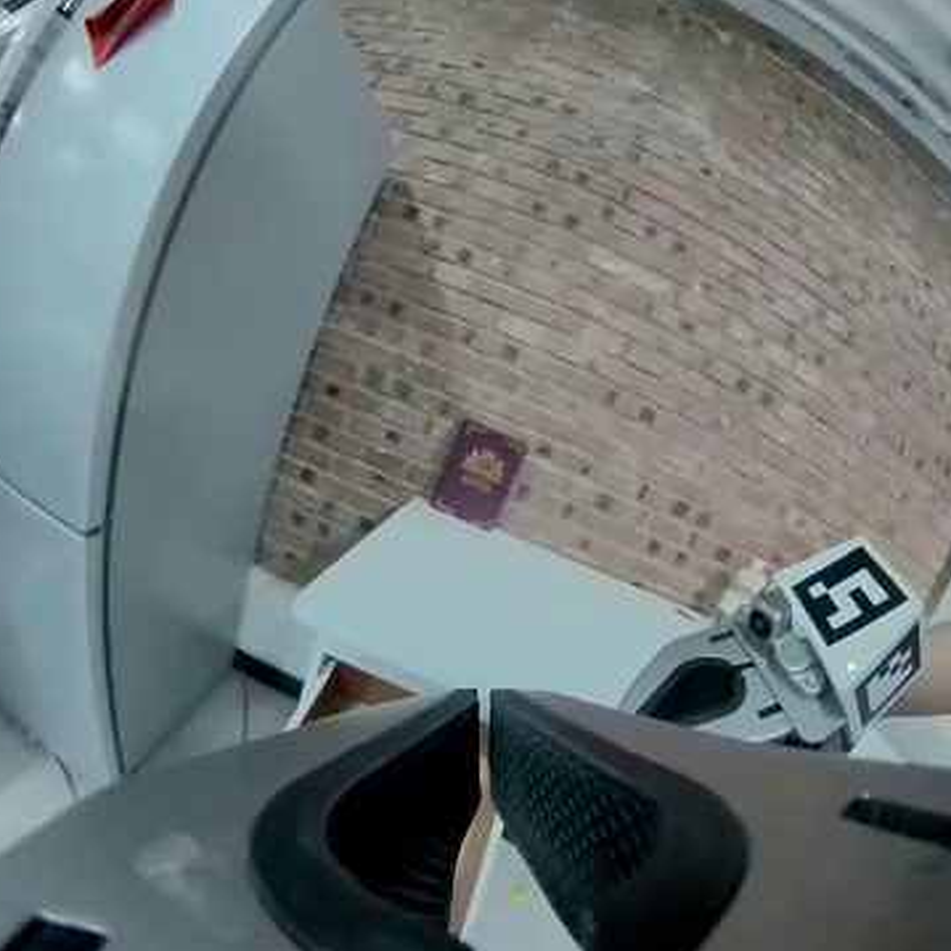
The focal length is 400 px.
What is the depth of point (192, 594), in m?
0.726
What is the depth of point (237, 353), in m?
0.594
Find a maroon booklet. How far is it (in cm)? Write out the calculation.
Pixel: (480, 467)
Endpoints: (445, 461), (511, 489)
Apparent size = √((511 − 445)² + (489 − 461)²) = 72 px
Physical size ≈ 16.2 cm
Distance = focal length × physical size ÷ apparent size = 400 × 16.2 ÷ 72 = 90.0 cm
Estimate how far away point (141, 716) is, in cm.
63.0
